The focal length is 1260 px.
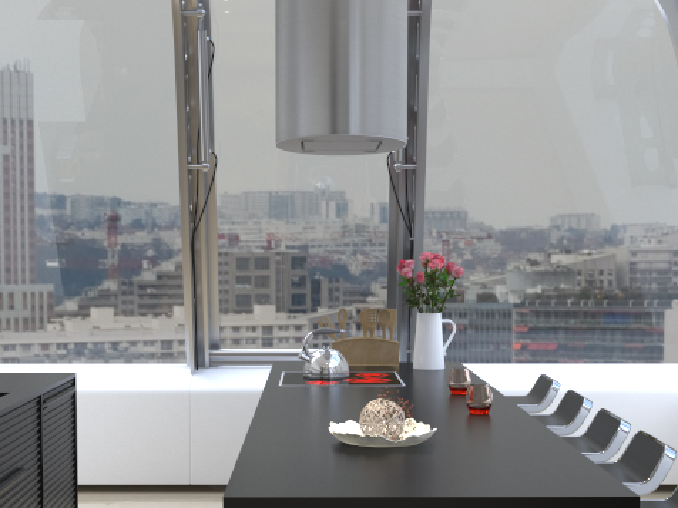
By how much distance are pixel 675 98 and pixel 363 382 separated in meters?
3.05

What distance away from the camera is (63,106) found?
7.55 meters

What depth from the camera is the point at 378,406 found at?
3.88 metres

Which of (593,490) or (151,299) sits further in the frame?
(151,299)

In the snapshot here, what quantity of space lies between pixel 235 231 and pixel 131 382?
1120mm

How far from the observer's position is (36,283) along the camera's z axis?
309 inches

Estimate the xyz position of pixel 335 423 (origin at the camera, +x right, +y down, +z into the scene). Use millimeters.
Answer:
(-11, 541, 4003)

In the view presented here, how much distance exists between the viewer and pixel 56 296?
7.89m

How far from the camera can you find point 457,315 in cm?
796

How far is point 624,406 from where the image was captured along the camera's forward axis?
7.54 metres

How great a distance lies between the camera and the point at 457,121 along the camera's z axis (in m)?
7.61

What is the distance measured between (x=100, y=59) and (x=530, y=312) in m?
3.05

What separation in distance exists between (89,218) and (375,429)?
429cm

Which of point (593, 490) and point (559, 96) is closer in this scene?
point (593, 490)

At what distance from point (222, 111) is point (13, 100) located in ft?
4.07

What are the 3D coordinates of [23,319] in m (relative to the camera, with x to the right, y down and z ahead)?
(-1.99, 0.41, 7.92)

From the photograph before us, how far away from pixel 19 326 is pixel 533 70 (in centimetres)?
354

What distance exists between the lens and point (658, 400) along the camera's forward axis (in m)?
7.55

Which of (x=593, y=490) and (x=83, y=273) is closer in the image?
(x=593, y=490)

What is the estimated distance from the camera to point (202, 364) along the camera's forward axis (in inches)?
315

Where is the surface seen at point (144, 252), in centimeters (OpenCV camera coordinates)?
(-120, -1, 781)
